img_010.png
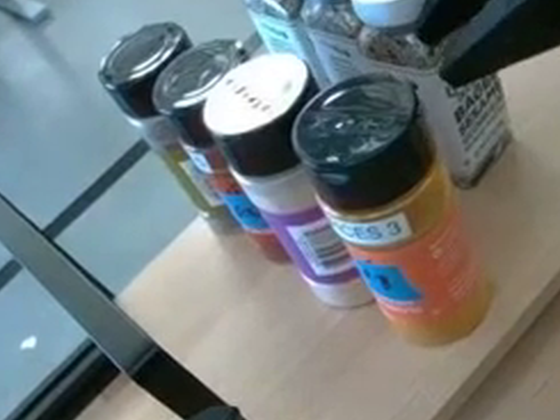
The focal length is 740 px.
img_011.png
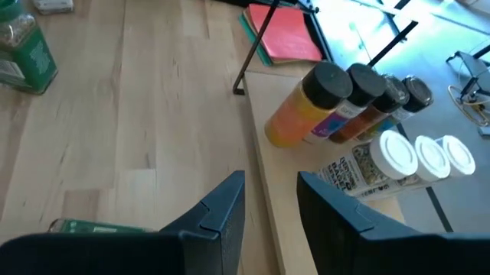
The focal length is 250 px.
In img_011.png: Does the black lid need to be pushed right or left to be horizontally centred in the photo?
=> left
